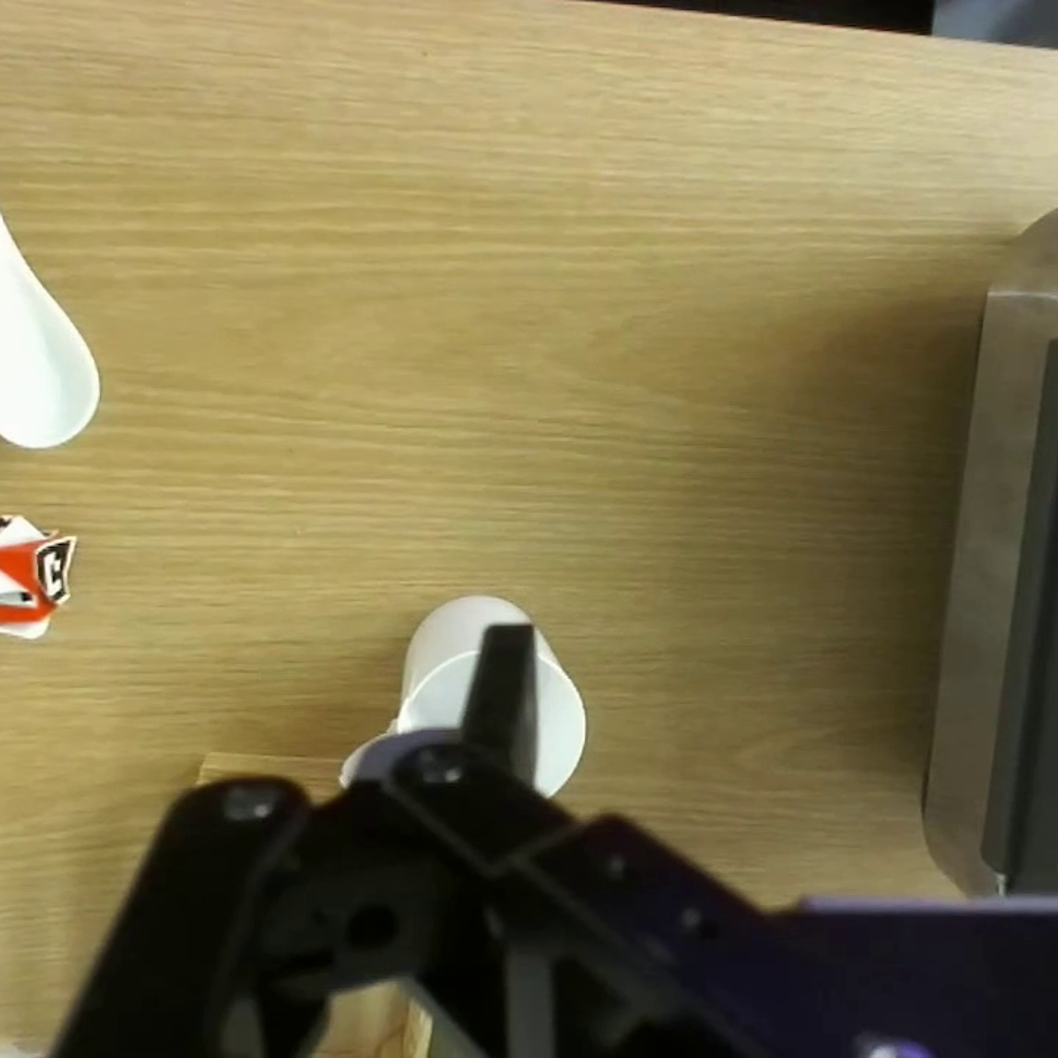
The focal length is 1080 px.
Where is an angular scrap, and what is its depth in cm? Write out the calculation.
Pixel: (11, 578)
Opposite edges: (2, 634), (16, 516)
Apparent size = sqrt((16 - 2)**2 + (634 - 516)**2) = 119 px
Actual size ~ 4.7 cm
Depth = focal length * actual size / apparent size = 1080 * 4.7 / 119 = 42.7 cm
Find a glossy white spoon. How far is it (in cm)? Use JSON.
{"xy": [36, 360], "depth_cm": 42.0}
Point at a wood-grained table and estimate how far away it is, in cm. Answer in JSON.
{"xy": [576, 369], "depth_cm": 46.9}
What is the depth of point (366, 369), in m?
0.452
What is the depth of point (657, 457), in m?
0.486
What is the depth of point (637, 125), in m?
0.450
